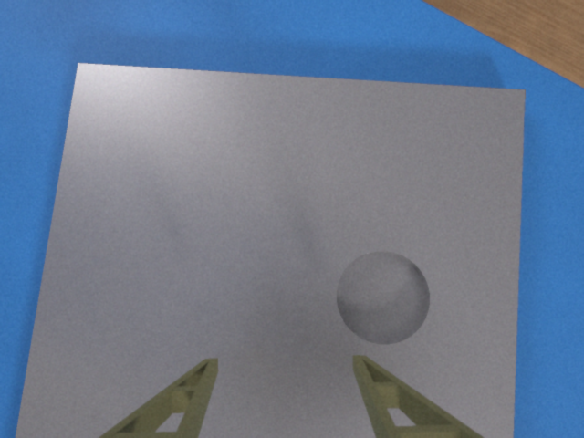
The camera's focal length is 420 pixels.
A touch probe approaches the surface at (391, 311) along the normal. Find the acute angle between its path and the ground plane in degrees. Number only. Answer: 90
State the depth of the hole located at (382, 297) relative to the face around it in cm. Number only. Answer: 0.8
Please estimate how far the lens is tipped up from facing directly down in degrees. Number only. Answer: 8
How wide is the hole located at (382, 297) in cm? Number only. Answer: 3.3
